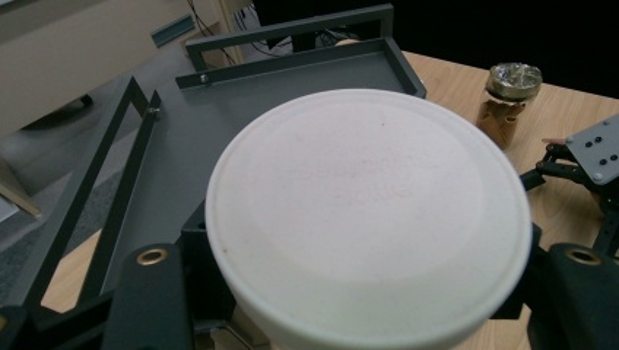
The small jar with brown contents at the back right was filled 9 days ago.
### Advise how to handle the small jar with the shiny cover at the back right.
Grip its sides gently, keeping it upright

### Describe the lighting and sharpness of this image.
The light is dim and fairly even, and the picture is slightly soft and grainy.

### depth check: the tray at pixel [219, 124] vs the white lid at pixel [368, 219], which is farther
tray

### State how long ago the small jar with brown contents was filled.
9 days ago

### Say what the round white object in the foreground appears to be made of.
Matte white plastic

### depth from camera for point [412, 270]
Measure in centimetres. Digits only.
6.4

